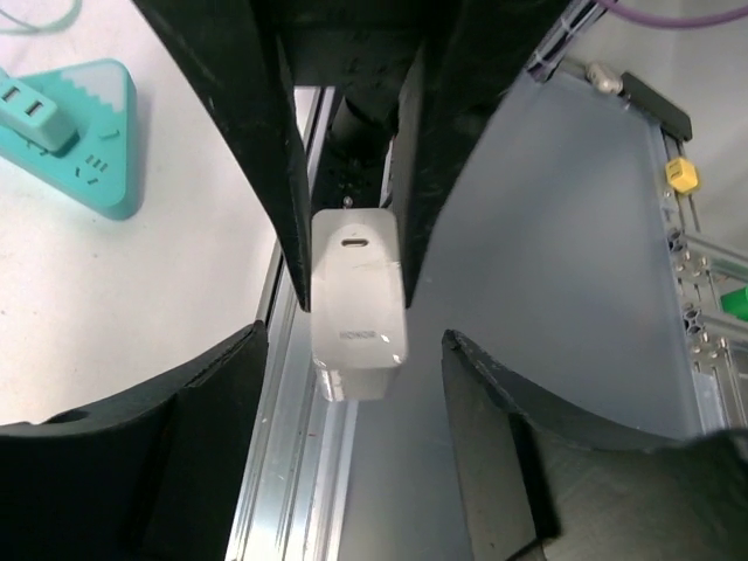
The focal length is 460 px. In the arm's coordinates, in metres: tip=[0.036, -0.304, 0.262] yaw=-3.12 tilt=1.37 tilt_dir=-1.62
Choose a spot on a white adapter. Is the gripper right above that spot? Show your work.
White adapter: at (359, 333)
Spot straight below the gripper: (354, 337)
Error right in the image: about -0.002 m
Error up in the image: about -0.003 m
Image right, in the arm's axes = (cos(yaw), sin(yaw)) = (cos(-3.12), sin(-3.12)) = (-1.000, -0.022)
Image up, in the arm's axes = (-sin(yaw), cos(yaw)) = (0.022, -1.000)
Move = error right * image right + error up * image up = -0.002 * (-1.000, -0.022) + (-0.003) * (0.022, -1.000) = (0.002, 0.003) m
New position = tip + move = (0.036, -0.304) + (0.002, 0.003) = (0.038, -0.301) m
Length of the move = sqrt(0.002^2 + 0.003^2) = 0.004 m
Lined up (within 0.02 m)? 0.004 < 0.02, so yes
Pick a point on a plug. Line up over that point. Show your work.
Plug: at (29, 111)
Spot straight below the gripper: (354, 337)
Error right in the image: about -0.198 m
Error up in the image: about 0.199 m
Image right, in the arm's axes = (cos(yaw), sin(yaw)) = (cos(-3.12), sin(-3.12)) = (-1.000, -0.022)
Image up, in the arm's axes = (-sin(yaw), cos(yaw)) = (0.022, -1.000)
Move = error right * image right + error up * image up = -0.198 * (-1.000, -0.022) + 0.199 * (0.022, -1.000) = (0.202, -0.195) m
New position = tip + move = (0.036, -0.304) + (0.202, -0.195) = (0.238, -0.499) m
Length of the move = sqrt(0.202^2 + (-0.195)^2) = 0.281 m
Lined up before moving (within 0.02 m)? 0.281 >= 0.02, so no
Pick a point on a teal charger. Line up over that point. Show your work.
Teal charger: at (95, 168)
Spot straight below the gripper: (354, 337)
Error right in the image: about -0.162 m
Error up in the image: about 0.195 m
Image right, in the arm's axes = (cos(yaw), sin(yaw)) = (cos(-3.12), sin(-3.12)) = (-1.000, -0.022)
Image up, in the arm's axes = (-sin(yaw), cos(yaw)) = (0.022, -1.000)
Move = error right * image right + error up * image up = -0.162 * (-1.000, -0.022) + 0.195 * (0.022, -1.000) = (0.166, -0.191) m
New position = tip + move = (0.036, -0.304) + (0.166, -0.191) = (0.202, -0.495) m
Length of the move = sqrt(0.166^2 + (-0.191)^2) = 0.253 m
Lined up before moving (within 0.02 m)? 0.253 >= 0.02, so no
